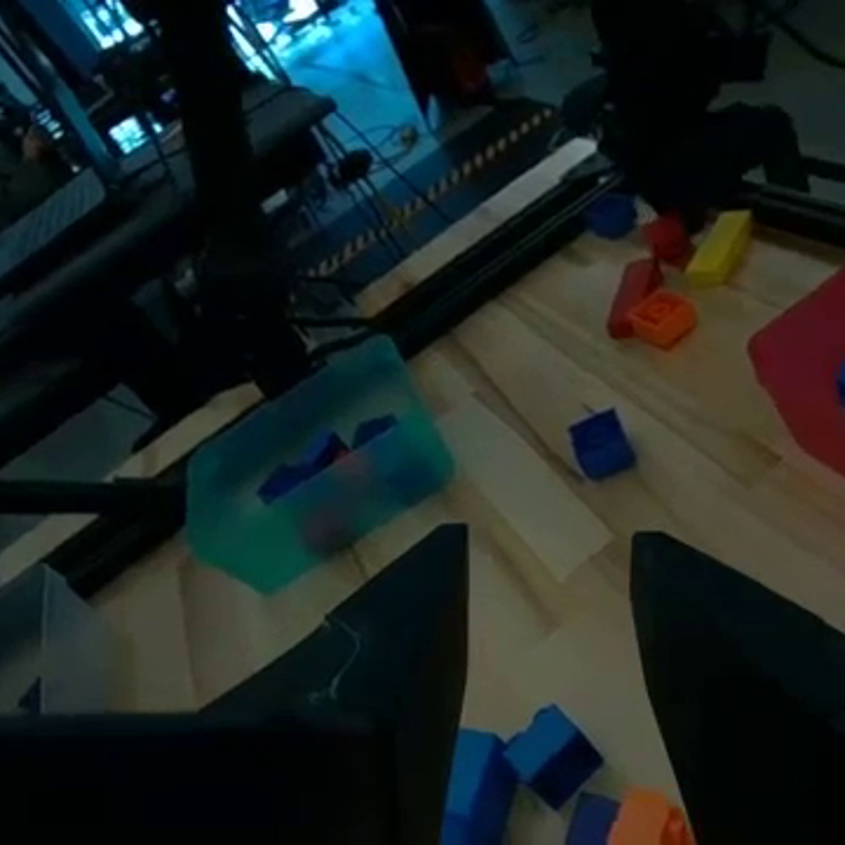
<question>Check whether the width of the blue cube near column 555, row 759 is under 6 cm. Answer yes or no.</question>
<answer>Yes.</answer>
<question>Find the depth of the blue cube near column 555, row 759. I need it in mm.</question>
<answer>323 mm.</answer>
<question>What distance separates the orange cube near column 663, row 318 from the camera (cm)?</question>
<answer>52 cm.</answer>
